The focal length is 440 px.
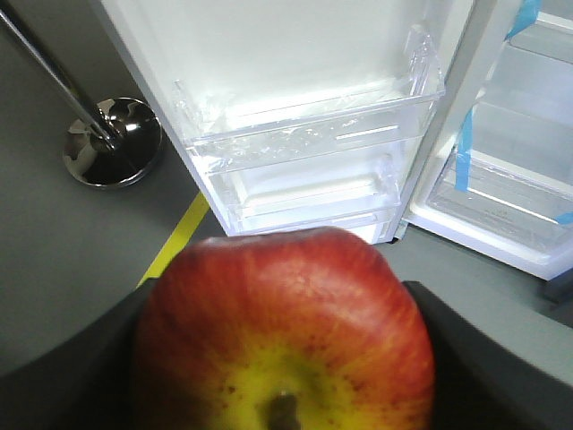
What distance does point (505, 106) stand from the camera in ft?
3.70

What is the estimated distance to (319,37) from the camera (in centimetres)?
45.8

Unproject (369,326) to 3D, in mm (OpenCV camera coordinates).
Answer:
(16, 25, 86)

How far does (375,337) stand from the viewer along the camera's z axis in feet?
0.28

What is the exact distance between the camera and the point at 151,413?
8.7cm

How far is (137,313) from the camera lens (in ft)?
0.31

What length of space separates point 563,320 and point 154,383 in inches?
46.49

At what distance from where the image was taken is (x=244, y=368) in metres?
0.08

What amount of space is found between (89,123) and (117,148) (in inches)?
4.64

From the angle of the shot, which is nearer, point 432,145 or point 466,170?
point 432,145

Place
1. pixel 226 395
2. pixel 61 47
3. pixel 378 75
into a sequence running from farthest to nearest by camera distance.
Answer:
pixel 61 47 → pixel 378 75 → pixel 226 395

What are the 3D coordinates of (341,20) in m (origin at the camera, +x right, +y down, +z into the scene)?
(0.056, -0.179, 0.444)

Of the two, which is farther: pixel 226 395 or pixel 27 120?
pixel 27 120

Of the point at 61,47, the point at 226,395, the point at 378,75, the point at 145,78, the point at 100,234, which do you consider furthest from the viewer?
the point at 61,47

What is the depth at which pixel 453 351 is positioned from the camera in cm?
8.3

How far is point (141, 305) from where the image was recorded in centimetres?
9.8

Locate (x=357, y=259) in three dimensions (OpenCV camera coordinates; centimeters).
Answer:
(1.5, 1.3, 9.3)

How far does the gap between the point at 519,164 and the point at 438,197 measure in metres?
0.23

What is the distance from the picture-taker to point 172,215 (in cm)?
124.4

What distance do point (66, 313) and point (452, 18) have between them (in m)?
1.12

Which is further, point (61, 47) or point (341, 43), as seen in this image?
point (61, 47)

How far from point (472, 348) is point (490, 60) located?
2.084ft
